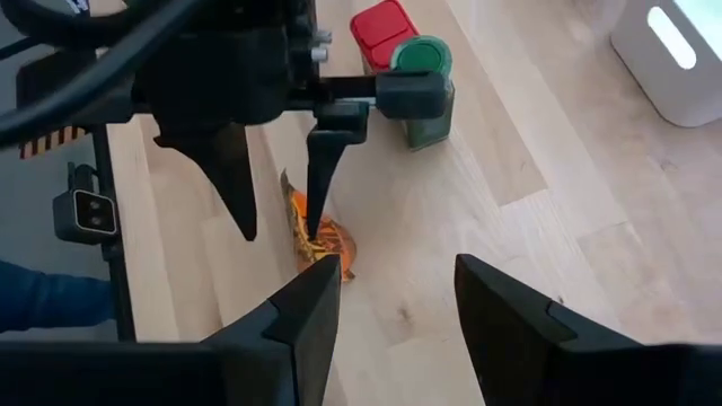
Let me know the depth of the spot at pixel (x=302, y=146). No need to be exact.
382 millimeters.
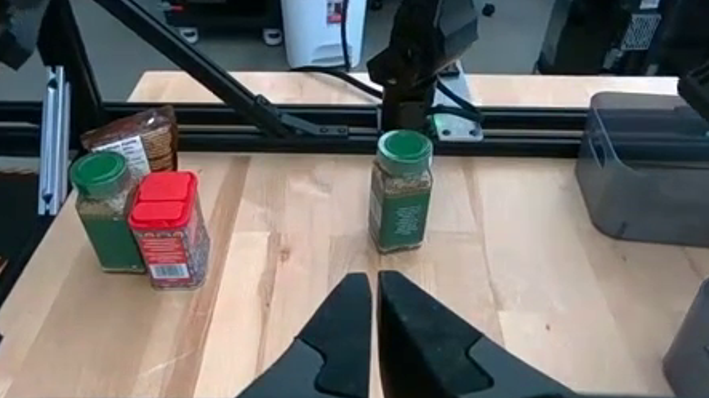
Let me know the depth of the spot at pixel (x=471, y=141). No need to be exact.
586 millimeters.
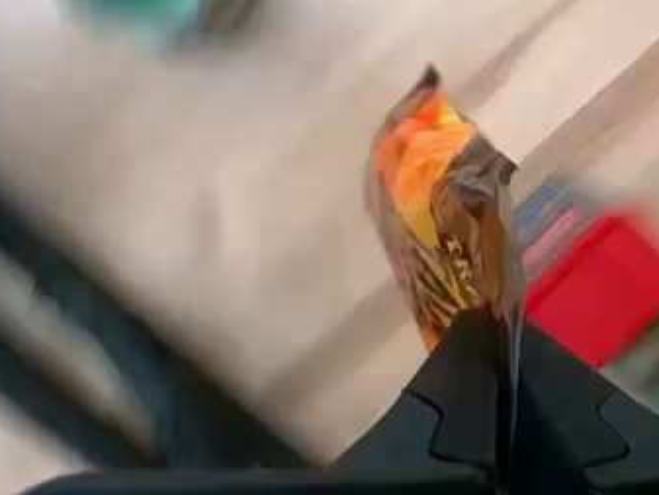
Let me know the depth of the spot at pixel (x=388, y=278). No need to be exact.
322 millimeters.
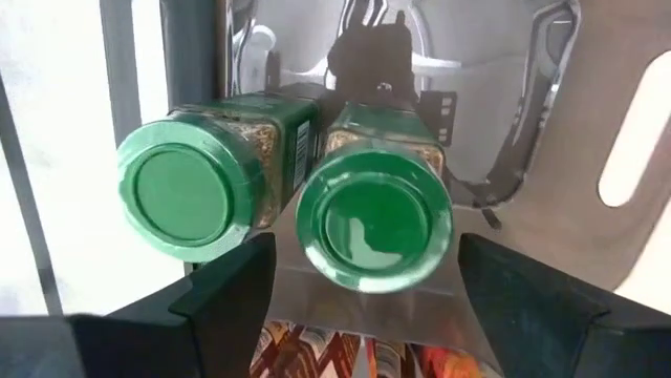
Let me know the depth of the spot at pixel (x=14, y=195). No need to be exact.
239 millimeters.
